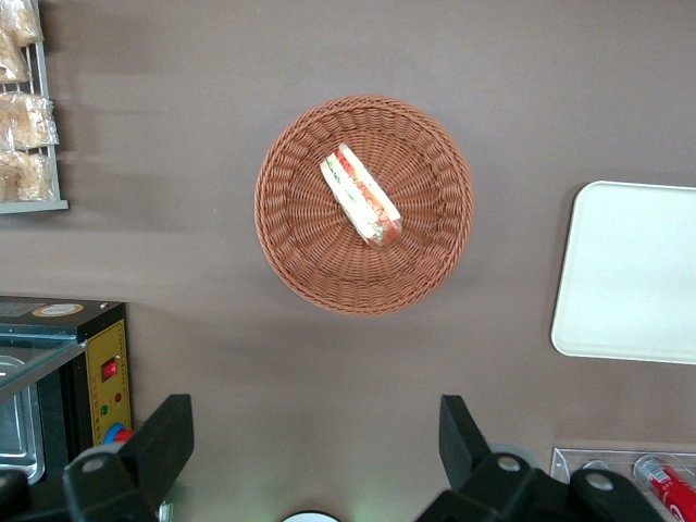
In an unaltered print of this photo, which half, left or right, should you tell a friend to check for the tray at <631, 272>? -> right
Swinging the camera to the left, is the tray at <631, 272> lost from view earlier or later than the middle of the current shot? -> earlier
